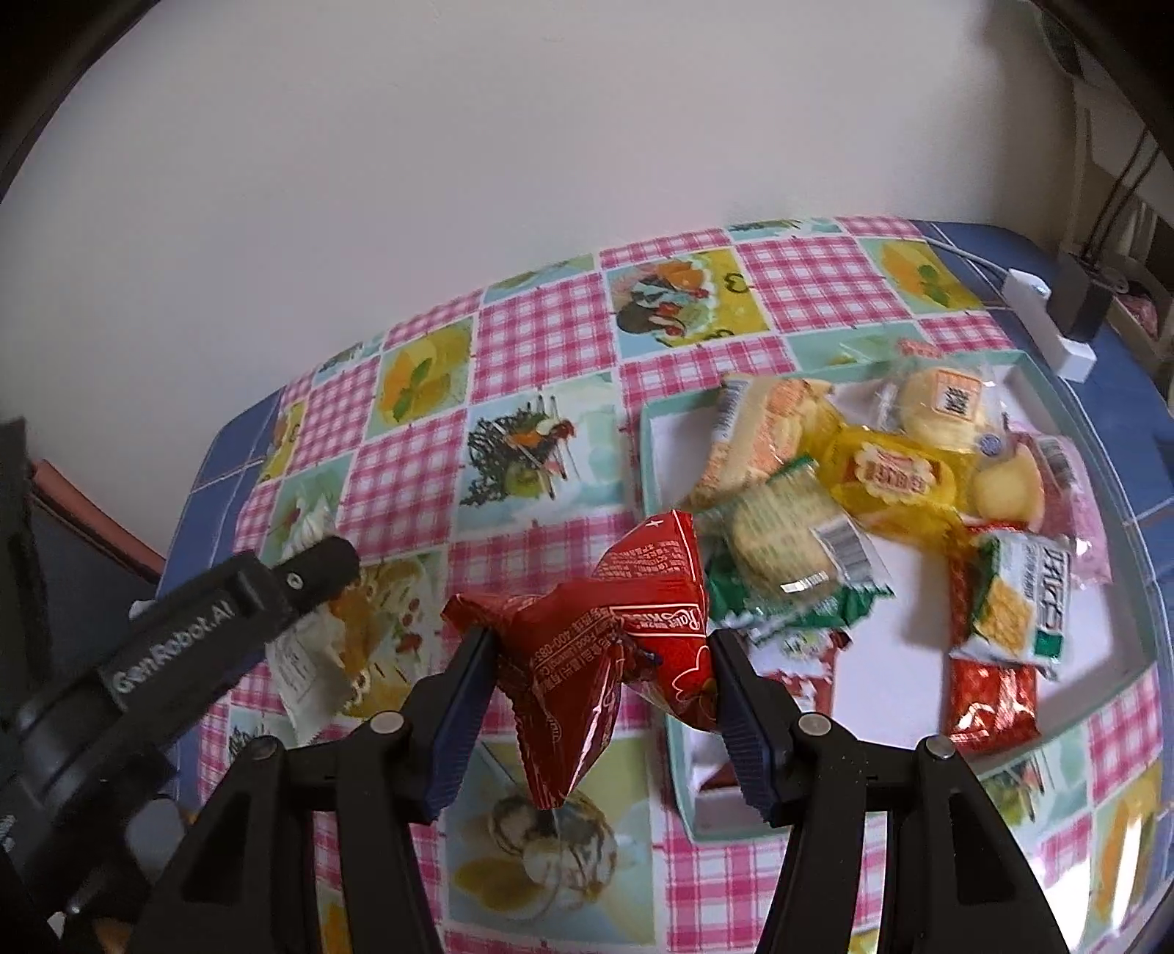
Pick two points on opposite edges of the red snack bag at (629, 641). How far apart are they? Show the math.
Actual size ≈ 5.2 cm
Edges: (511, 699), (706, 604)
Size in pixels = √((706 − 511)² + (699 − 604)²) = 217 px
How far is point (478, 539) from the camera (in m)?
0.285
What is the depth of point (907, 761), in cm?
6.2
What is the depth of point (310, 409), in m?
0.449
